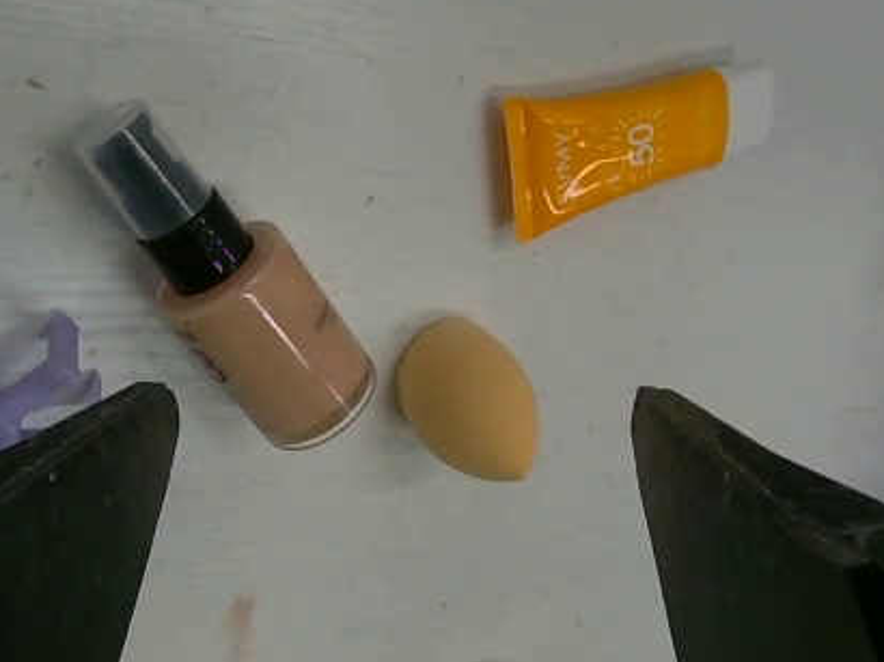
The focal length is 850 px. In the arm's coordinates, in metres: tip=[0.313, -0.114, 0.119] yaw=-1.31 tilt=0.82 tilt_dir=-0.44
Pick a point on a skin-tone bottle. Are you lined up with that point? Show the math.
Skin-tone bottle: at (242, 333)
Spot straight below the gripper: (251, 313)
Gap right in the image ≈ -0.002 m
Gap up in the image ≈ -0.006 m
Image right, in the arm's axes = (cos(yaw), sin(yaw)) = (cos(-1.31), sin(-1.31)) = (0.258, -0.966)
Image up, in the arm's axes = (-sin(yaw), cos(yaw)) = (0.966, 0.258)
Move = gap right * image right + gap up * image up = -0.002 * (0.258, -0.966) + (-0.006) * (0.966, 0.258) = (-0.006, 0.000) m
Goal = tip + move = (0.313, -0.114) + (-0.006, 0.000) = (0.307, -0.114) m
Length of the move = sqrt((-0.006)^2 + 0.000^2) = 0.006 m
Lined up (within 0.02 m)? 0.006 < 0.02, so yes
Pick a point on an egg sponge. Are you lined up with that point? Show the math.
Egg sponge: at (466, 397)
Spot straight below the gripper: (251, 313)
Gap right in the image ≈ 0.069 m
Gap up in the image ≈ -0.040 m
Image right, in the arm's axes = (cos(yaw), sin(yaw)) = (cos(-1.31), sin(-1.31)) = (0.258, -0.966)
Image up, in the arm's axes = (-sin(yaw), cos(yaw)) = (0.966, 0.258)
Move = gap right * image right + gap up * image up = 0.069 * (0.258, -0.966) + (-0.040) * (0.966, 0.258) = (-0.021, -0.077) m
Goal = tip + move = (0.313, -0.114) + (-0.021, -0.077) = (0.292, -0.191) m
Length of the move = sqrt((-0.021)^2 + (-0.077)^2) = 0.080 m
Lined up (within 0.02 m)? 0.080 >= 0.02, so no
